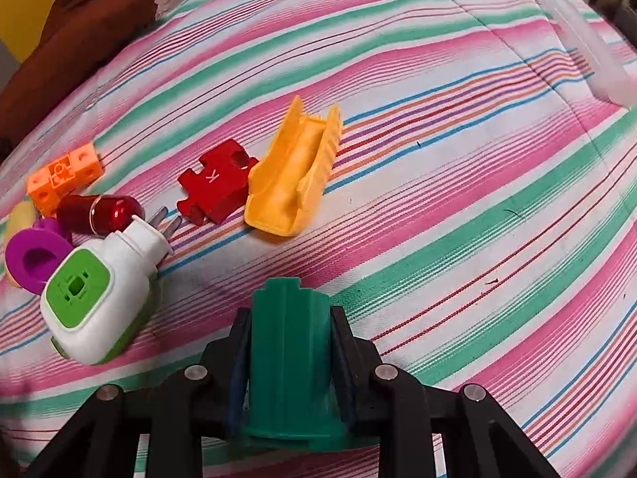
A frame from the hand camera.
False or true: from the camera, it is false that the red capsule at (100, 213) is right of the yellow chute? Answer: true
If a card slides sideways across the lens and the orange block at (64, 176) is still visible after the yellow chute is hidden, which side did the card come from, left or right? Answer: right
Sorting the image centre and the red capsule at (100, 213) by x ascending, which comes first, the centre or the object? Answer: the object
